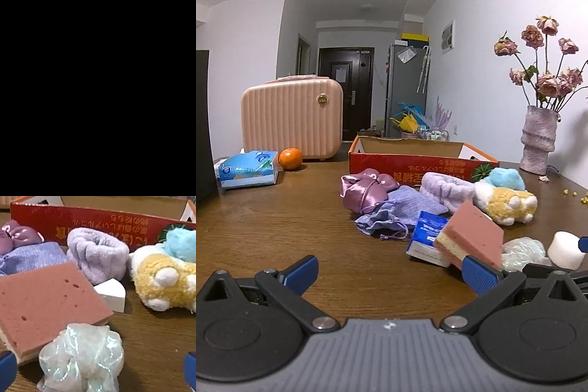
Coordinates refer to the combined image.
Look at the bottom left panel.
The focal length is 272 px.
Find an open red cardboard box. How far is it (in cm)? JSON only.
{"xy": [101, 220], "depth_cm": 42.7}
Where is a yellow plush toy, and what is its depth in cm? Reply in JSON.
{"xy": [178, 279], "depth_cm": 28.0}
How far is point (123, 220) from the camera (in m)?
0.420
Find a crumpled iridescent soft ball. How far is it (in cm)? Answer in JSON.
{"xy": [81, 366], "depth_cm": 17.4}
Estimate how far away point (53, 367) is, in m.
0.177
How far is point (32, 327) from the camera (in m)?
0.202
